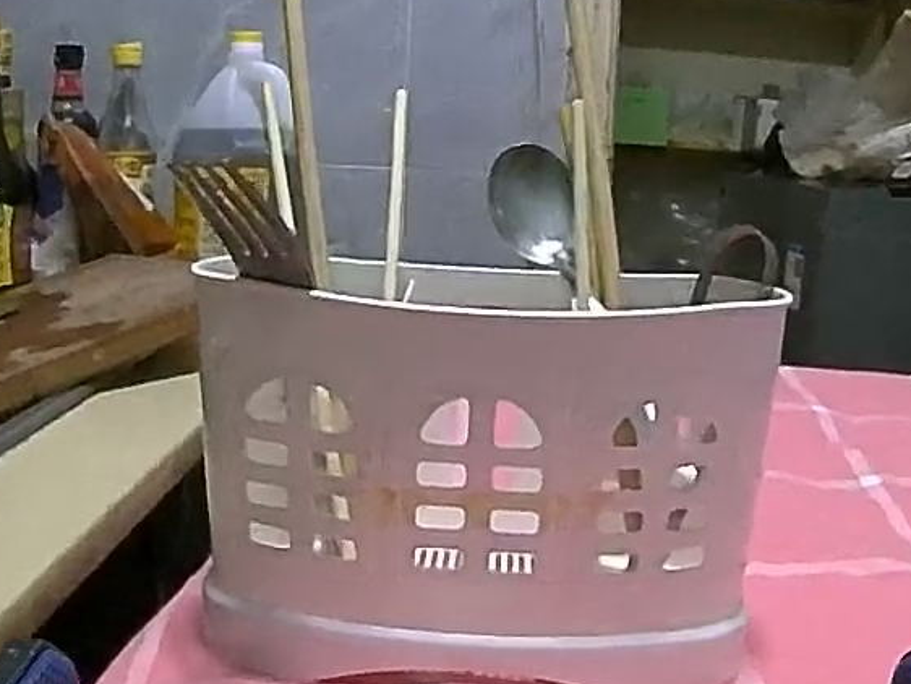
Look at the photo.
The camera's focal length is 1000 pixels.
<question>What's the range from the camera to the metal spoon located at (527, 180) in centimeters?</question>
<answer>35 centimeters</answer>
<question>Set the gripper width for the white slotted utensil caddy located at (472, 474): how wide is it in centimeters?</question>
<answer>17 centimeters</answer>
